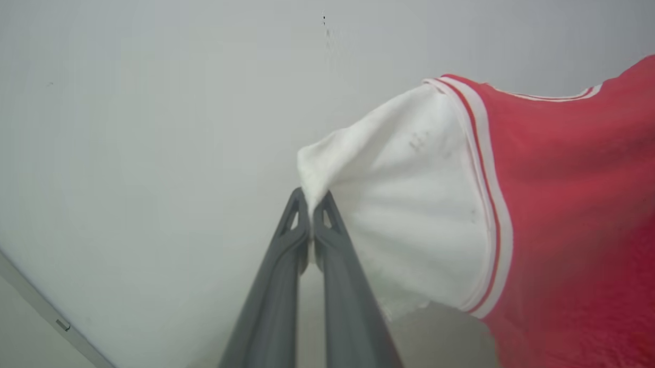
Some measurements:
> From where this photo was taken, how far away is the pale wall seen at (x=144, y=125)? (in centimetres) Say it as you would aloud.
Forty-six centimetres.
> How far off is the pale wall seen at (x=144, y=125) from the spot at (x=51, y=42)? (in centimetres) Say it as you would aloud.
Seventeen centimetres.
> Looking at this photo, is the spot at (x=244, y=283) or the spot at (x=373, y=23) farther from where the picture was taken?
The spot at (x=244, y=283).
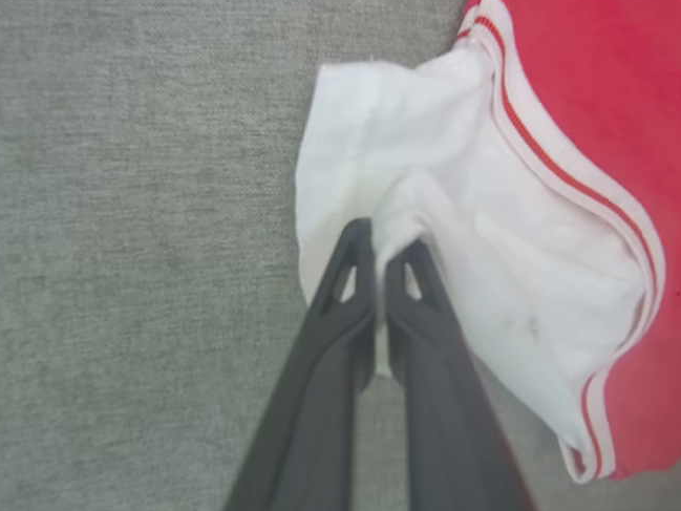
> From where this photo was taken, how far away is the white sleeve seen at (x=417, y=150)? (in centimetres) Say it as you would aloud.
Fourteen centimetres.
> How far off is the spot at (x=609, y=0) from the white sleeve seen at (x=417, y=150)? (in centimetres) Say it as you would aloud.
Ten centimetres.
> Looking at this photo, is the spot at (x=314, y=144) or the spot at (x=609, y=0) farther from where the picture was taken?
The spot at (x=609, y=0).
